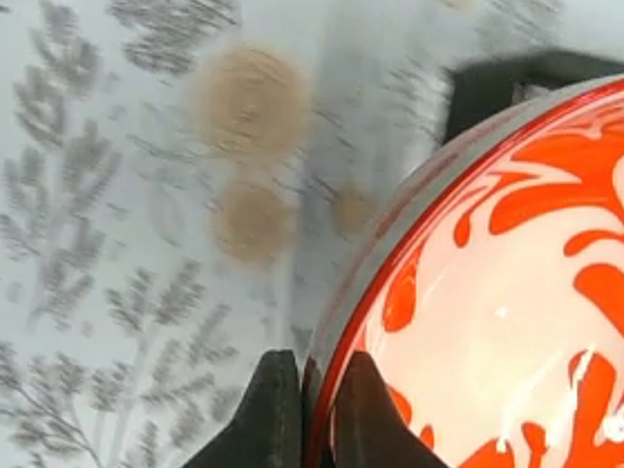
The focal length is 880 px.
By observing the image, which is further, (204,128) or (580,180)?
(204,128)

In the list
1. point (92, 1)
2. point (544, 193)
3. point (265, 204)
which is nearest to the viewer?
point (544, 193)

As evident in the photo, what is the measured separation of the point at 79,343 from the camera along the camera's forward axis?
0.308m

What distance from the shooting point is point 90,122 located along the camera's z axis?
302 mm

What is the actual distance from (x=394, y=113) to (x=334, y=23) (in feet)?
0.130

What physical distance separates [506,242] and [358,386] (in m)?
0.063

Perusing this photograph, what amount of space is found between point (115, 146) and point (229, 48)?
5.3 centimetres

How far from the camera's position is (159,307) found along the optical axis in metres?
0.314

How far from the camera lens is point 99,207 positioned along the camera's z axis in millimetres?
305

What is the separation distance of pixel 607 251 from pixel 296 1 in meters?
0.176

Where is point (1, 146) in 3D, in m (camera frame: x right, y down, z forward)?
(-0.103, -0.029, 0.295)

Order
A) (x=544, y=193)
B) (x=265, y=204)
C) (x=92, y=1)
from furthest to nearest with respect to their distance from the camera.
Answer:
1. (x=265, y=204)
2. (x=92, y=1)
3. (x=544, y=193)

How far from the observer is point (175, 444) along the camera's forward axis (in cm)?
32.0

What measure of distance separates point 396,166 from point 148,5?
10.6 cm

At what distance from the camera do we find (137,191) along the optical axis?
30.8cm

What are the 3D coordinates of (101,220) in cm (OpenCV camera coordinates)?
(-7.3, -0.4, 30.6)

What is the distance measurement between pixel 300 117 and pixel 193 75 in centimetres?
4.1

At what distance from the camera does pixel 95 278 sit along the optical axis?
1.008 ft

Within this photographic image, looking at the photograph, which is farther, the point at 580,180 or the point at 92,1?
the point at 92,1

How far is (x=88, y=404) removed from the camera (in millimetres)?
311

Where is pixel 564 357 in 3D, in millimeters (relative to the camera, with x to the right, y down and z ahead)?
(53, 26, 183)

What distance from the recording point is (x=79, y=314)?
0.307 m
